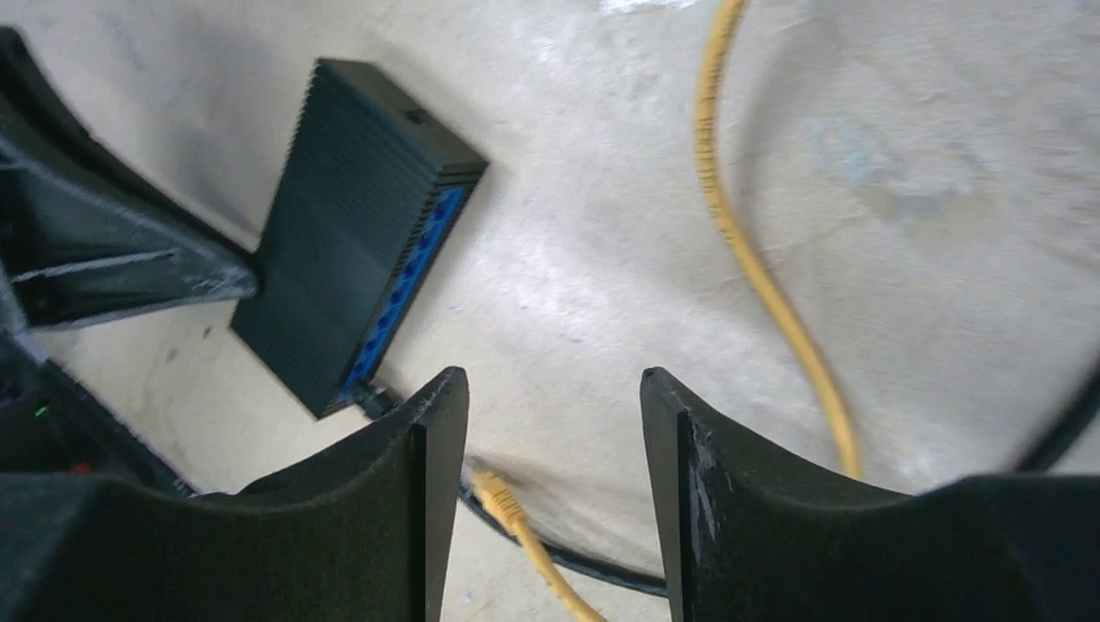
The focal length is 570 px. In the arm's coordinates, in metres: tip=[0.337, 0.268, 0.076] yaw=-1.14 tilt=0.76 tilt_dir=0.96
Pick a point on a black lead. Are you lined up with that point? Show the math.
Black lead: pixel (376, 395)
Spot straight below the gripper: (632, 362)
Error right in the image ≈ -0.114 m
Error up in the image ≈ -0.026 m
Image right, in the arm's axes = (cos(yaw), sin(yaw)) = (cos(-1.14), sin(-1.14)) = (0.418, -0.909)
Image up, in the arm's axes = (-sin(yaw), cos(yaw)) = (0.909, 0.418)
Move = error right × image right + error up × image up = -0.114 × (0.418, -0.909) + (-0.026) × (0.909, 0.418) = (-0.071, 0.093) m
New position = tip + move = (0.337, 0.268) + (-0.071, 0.093) = (0.266, 0.361) m
Distance to move = √((-0.071)² + 0.093²) = 0.117 m
Lined up (within 0.02 m)? 0.117 ≥ 0.02, so no
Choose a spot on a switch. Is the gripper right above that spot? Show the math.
Switch: pixel (344, 279)
Spot straight below the gripper: (632, 362)
Error right in the image ≈ -0.111 m
Error up in the image ≈ 0.028 m
Image right, in the arm's axes = (cos(yaw), sin(yaw)) = (cos(-1.14), sin(-1.14)) = (0.418, -0.909)
Image up, in the arm's axes = (-sin(yaw), cos(yaw)) = (0.909, 0.418)
Move = error right × image right + error up × image up = -0.111 × (0.418, -0.909) + 0.028 × (0.909, 0.418) = (-0.021, 0.113) m
New position = tip + move = (0.337, 0.268) + (-0.021, 0.113) = (0.316, 0.381) m
Distance to move = √((-0.021)² + 0.113²) = 0.115 m
Lined up (within 0.02 m)? 0.115 ≥ 0.02, so no
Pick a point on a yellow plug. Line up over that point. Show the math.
Yellow plug: pixel (497, 493)
Spot straight below the gripper: (632, 362)
Error right in the image ≈ -0.056 m
Error up in the image ≈ -0.061 m
Image right, in the arm's axes = (cos(yaw), sin(yaw)) = (cos(-1.14), sin(-1.14)) = (0.418, -0.909)
Image up, in the arm's axes = (-sin(yaw), cos(yaw)) = (0.909, 0.418)
Move = error right × image right + error up × image up = -0.056 × (0.418, -0.909) + (-0.061) × (0.909, 0.418) = (-0.079, 0.025) m
New position = tip + move = (0.337, 0.268) + (-0.079, 0.025) = (0.258, 0.293) m
Distance to move = √((-0.079)² + 0.025²) = 0.083 m
Lined up before moving (within 0.02 m)? 0.083 ≥ 0.02, so no
